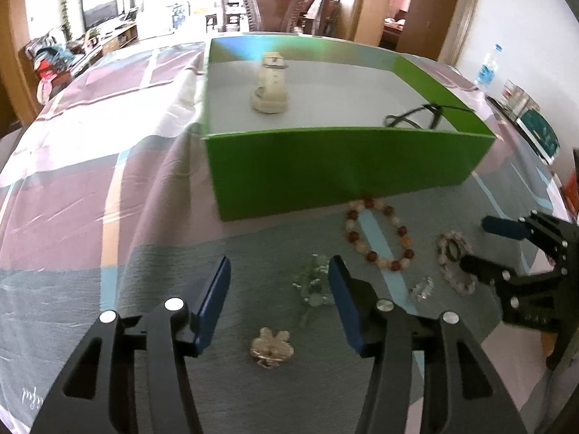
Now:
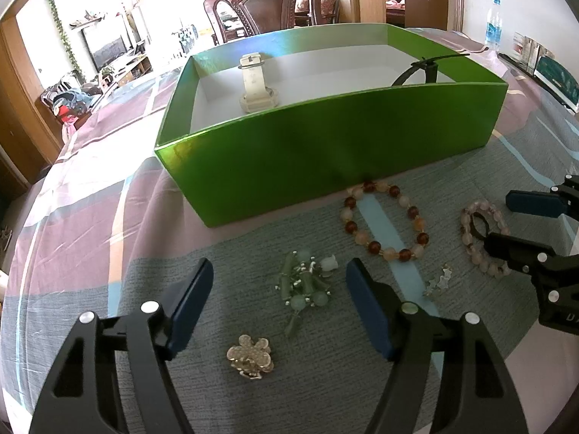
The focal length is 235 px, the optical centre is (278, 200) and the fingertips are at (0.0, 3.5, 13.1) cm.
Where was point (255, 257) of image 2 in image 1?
[270, 255]
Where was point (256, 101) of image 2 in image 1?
[271, 101]
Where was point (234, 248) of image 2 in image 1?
[249, 245]
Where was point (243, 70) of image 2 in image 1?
[266, 68]
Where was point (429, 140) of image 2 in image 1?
[420, 173]
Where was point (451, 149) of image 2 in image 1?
[436, 182]
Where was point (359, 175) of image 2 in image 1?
[359, 191]
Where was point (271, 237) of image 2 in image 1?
[285, 238]
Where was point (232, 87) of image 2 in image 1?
[242, 78]
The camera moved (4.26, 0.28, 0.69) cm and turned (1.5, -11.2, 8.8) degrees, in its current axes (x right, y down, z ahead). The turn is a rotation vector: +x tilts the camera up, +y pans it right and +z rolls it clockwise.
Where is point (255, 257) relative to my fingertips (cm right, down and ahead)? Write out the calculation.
Same point in image 1: (270, 255)
Lens distortion: small
Corrected for the turn = (270, 255) rotated by (-1.5, 11.2, -8.8) degrees = (325, 259)
Shift in x = 325 - 255 = 70 px
Pixels from centre = 325 - 278 = 47 px
Depth = (focal length · move right - pixels from centre · move ahead) / shift = (235 · 4.26 - 47 · 0.69) / 70 = (1001.1 - 32.43) / 70 = 968.67 / 70 = 13.8 cm
Right of the camera = (x - centre x) · depth / focal length = (255 - 278) · 13.8 / 235 = -1.4 cm
Down from the camera = (y - centre y) · depth / focal length = (257 - 200) · 13.8 / 235 = 3.3 cm
Offset = (right, down, depth) - fingertips = (-1.4, 3.3, 13.8) - (0.0, 3.5, 13.1) = (-1.4, -0.2, 0.7) cm
Between the fingers? maybe
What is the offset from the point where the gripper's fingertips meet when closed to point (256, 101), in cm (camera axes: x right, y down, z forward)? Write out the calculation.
Same point in image 1: (271, 101)
Lens distortion: small
Corrected for the turn = (271, 101) rotated by (-1.5, 11.2, -8.8) degrees = (302, 106)
Shift in x = 302 - 256 = 46 px
Pixels from centre = 302 - 278 = 24 px
Depth = (focal length · move right - pixels from centre · move ahead) / shift = (235 · 4.26 - 24 · 0.69) / 46 = (1001.1 - 16.56) / 46 = 984.54 / 46 = 21.4 cm
Right of the camera ≈ -2.2 cm
Down from the camera ≈ -9.7 cm
Offset = (right, down, depth) - fingertips = (-2.2, -9.7, 21.4) - (0.0, 3.5, 13.1) = (-2.2, -13.2, 8.3) cm
Between the fingers? no
